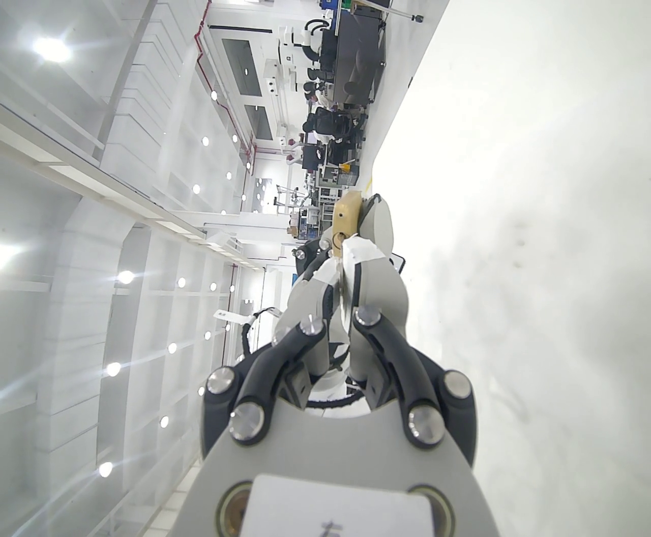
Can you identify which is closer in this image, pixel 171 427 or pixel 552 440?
pixel 552 440

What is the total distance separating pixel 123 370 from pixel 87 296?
1.172 m

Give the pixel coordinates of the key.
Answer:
(348, 215)

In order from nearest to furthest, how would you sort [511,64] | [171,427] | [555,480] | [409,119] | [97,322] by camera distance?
[555,480] < [511,64] < [409,119] < [97,322] < [171,427]

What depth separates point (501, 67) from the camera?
0.212m

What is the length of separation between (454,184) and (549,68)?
130 millimetres

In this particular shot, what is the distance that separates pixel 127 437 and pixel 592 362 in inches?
183.61

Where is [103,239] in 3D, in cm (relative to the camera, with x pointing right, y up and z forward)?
(-256.3, 14.3, 264.0)

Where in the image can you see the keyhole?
(336,236)

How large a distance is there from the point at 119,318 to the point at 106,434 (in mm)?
1407

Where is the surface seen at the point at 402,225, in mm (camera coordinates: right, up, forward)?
(133, 49, 439)

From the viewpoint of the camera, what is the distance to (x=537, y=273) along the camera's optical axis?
0.558 ft

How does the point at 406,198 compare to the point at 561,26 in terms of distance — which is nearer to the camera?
the point at 561,26

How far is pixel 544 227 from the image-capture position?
16.6 cm

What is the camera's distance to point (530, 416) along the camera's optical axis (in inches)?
6.50

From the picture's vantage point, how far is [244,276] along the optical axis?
601.4cm

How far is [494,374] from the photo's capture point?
20.4cm

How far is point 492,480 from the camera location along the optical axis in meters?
0.194

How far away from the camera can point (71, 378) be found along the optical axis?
2.296m
